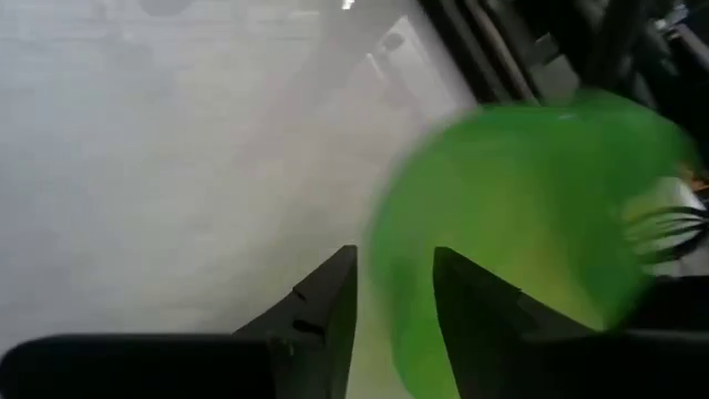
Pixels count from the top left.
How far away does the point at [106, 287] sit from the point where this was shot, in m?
about 0.11 m

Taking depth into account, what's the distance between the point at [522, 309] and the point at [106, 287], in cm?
about 12 cm

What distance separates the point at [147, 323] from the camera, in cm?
about 12 cm

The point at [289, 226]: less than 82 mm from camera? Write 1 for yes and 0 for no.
0

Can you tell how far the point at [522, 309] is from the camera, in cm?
about 7 cm

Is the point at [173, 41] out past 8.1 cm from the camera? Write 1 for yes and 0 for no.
1

